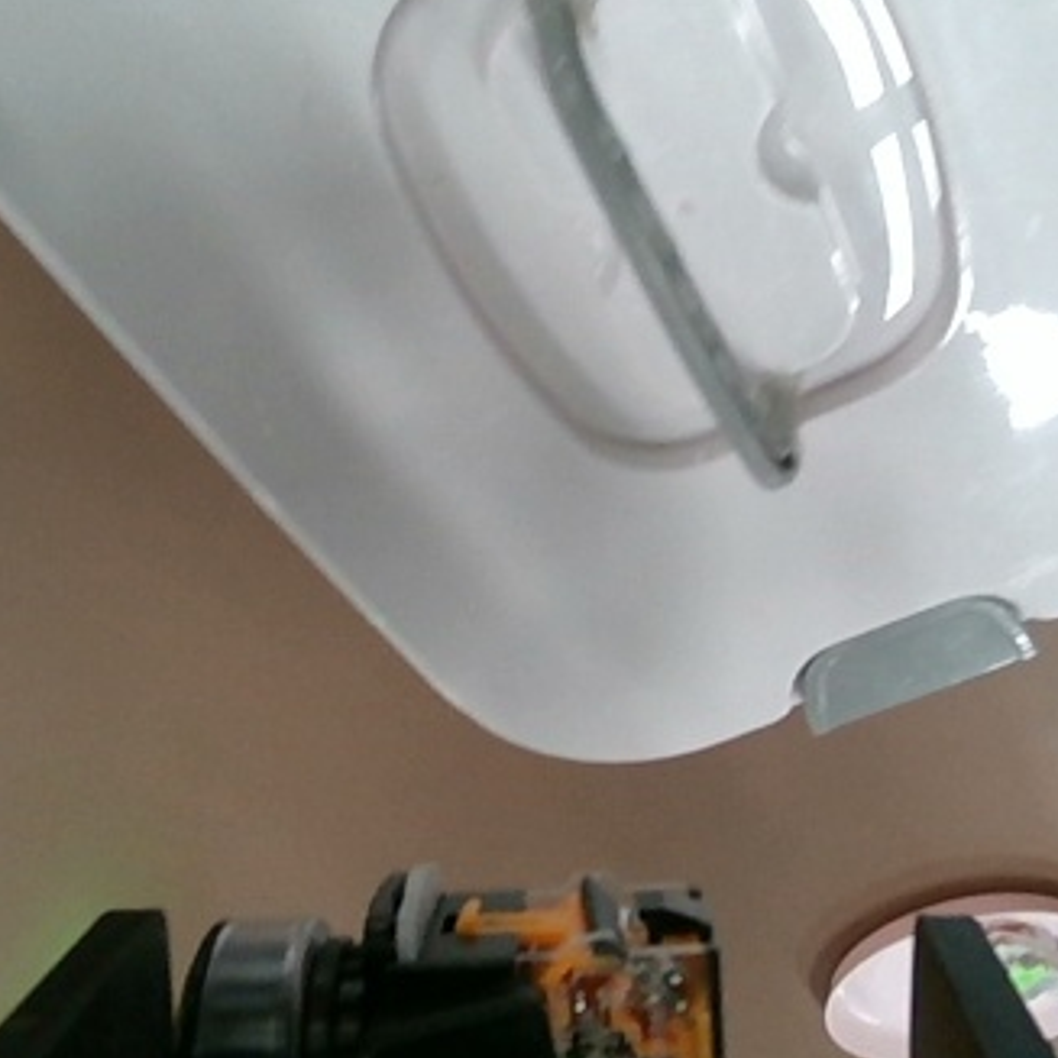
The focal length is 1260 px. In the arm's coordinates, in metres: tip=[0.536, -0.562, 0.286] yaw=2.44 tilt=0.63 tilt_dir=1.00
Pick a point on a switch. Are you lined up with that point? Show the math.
Switch: pixel (629, 1033)
Spot straight below the gripper: (543, 983)
Gap right in the picture ≈ 0.010 m
Gap up in the picture ≈ -0.006 m
Picture right, in the arm's axes = (cos(yaw), sin(yaw)) = (cos(2.44), sin(2.44)) = (-0.764, 0.645)
Picture up, in the arm's axes = (-sin(yaw), cos(yaw)) = (-0.645, -0.764)
Move = gap right * picture right + gap up * picture up = 0.010 * (-0.764, 0.645) + (-0.006) * (-0.645, -0.764) = (-0.004, 0.011) m
Goal = tip + move = (0.536, -0.562) + (-0.004, 0.011) = (0.532, -0.551) m
Distance to move = sqrt((-0.004)^2 + 0.011^2) = 0.012 m
Lined up (within 0.02 m)? 0.012 < 0.02, so yes
